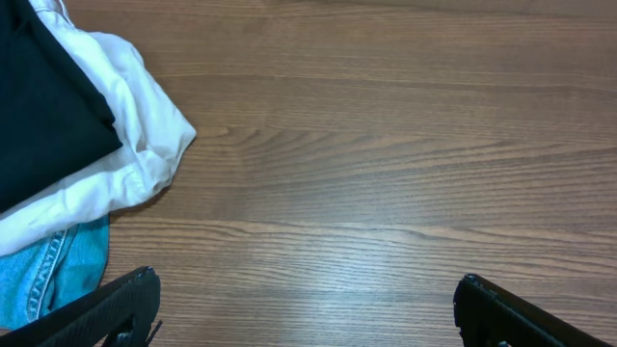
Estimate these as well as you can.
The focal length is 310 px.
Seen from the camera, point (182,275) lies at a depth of 0.323m.
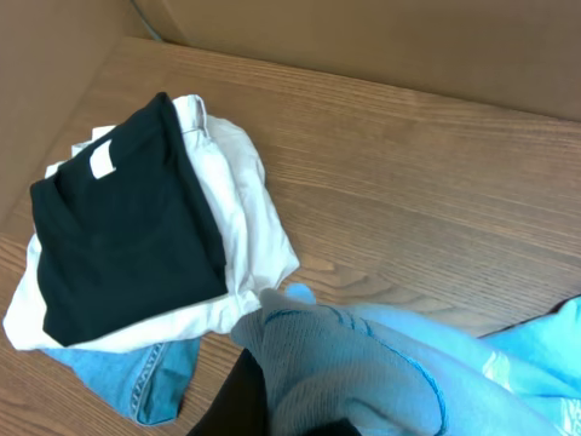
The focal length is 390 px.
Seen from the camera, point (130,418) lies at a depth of 0.425m.
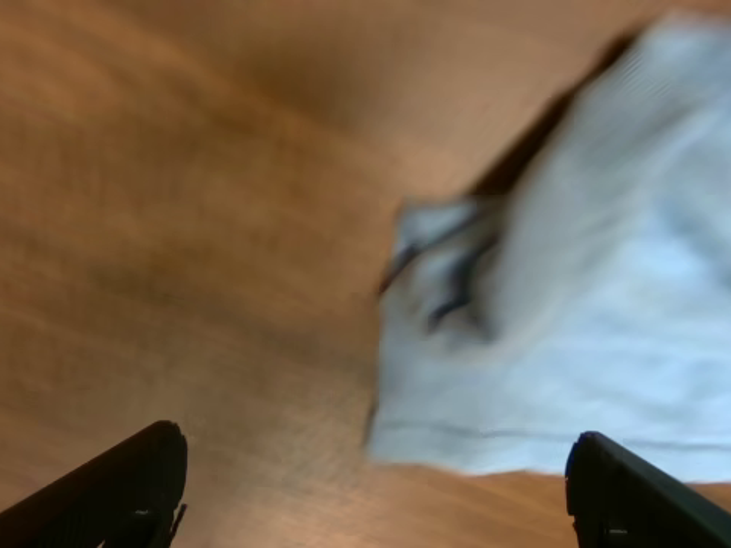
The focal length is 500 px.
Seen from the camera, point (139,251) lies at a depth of 0.159m.
